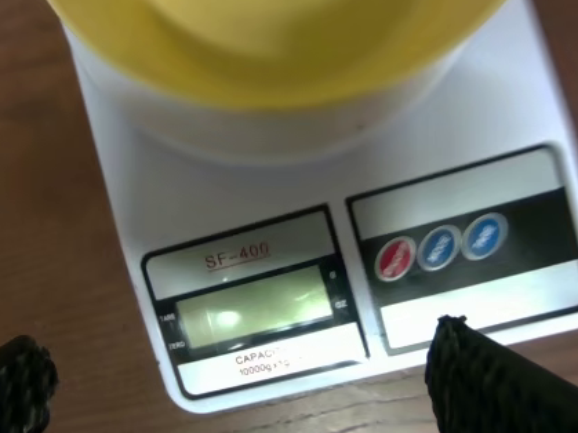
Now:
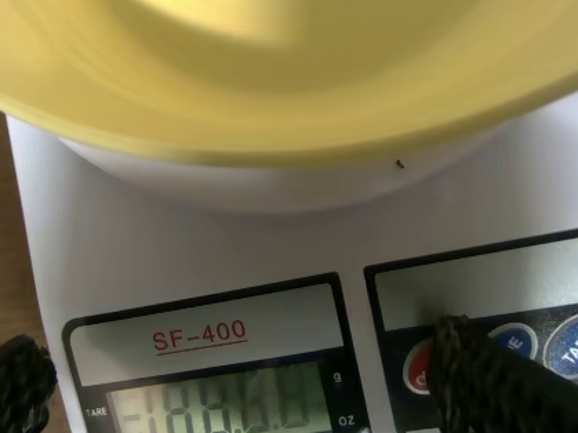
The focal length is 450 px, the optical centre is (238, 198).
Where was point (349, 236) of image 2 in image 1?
[333, 178]
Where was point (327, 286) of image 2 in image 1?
[321, 213]
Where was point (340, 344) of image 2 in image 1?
[332, 251]
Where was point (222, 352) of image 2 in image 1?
[253, 265]
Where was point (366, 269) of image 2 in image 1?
[346, 199]
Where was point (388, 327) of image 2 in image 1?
[363, 237]
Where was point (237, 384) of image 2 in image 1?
[265, 286]
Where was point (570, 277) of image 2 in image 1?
[476, 192]
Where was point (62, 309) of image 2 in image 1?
[138, 244]
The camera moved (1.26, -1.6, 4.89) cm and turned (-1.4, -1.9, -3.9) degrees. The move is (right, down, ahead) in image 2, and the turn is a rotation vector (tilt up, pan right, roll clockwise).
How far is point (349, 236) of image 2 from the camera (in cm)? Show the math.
Match in image 1: (333, 178)
Lens distortion: small
Without the rotation = (333, 178) rotated by (1.4, 1.9, 3.9) degrees = (350, 174)
Shift in y = 174 - 236 = -62 px
Pixels from centre = 174 - 198 = -24 px
Depth = (focal length * move down - pixels from centre * move ahead) / shift = (450 * (-1.6) - (-24) * 4.89) / (-62) = (-720 - (-117.36)) / (-62) = -602.64 / (-62) = 9.7 cm
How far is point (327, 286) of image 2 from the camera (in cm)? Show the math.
Match in image 1: (321, 213)
Lens distortion: small
Without the rotation = (321, 213) rotated by (1.4, 1.9, 3.9) degrees = (336, 208)
Shift in y = 208 - 286 = -78 px
Pixels from centre = 208 - 198 = 10 px
Depth = (focal length * move down - pixels from centre * move ahead) / shift = (450 * (-1.6) - 10 * 4.89) / (-78) = (-720 - 48.9) / (-78) = -768.9 / (-78) = 9.9 cm
